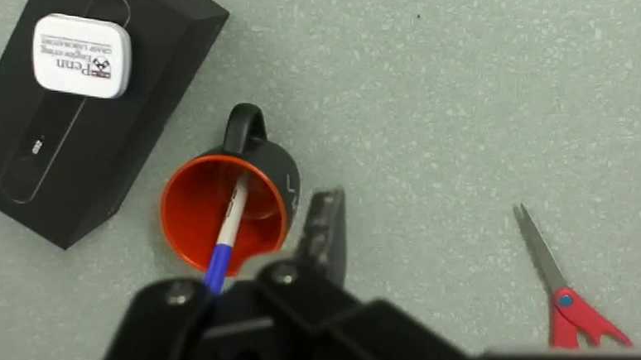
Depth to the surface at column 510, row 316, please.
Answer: around 50.1 cm
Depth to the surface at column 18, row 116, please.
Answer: around 44.2 cm
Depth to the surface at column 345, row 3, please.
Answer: around 45.0 cm
